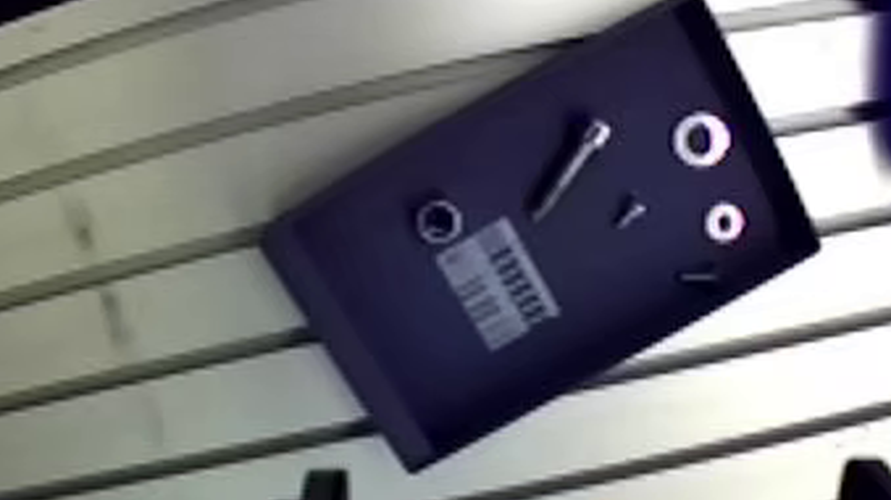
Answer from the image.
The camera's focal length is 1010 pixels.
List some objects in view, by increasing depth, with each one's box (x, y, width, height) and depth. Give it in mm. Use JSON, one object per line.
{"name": "metal washer", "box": [670, 111, 61, 57], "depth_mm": 414}
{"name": "metal washer", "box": [704, 200, 42, 45], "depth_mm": 431}

